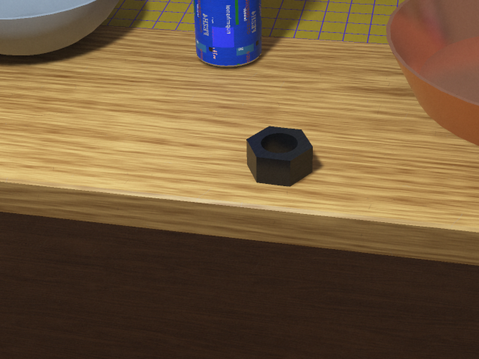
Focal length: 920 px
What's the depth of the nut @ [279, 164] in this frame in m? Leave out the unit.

0.585

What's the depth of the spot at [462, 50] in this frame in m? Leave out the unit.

0.734

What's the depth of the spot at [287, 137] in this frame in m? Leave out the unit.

0.609

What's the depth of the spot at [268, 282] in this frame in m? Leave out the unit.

1.513

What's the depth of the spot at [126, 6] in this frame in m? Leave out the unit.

0.829

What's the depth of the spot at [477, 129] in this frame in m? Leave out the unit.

0.609

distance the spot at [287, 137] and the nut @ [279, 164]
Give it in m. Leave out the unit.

0.031

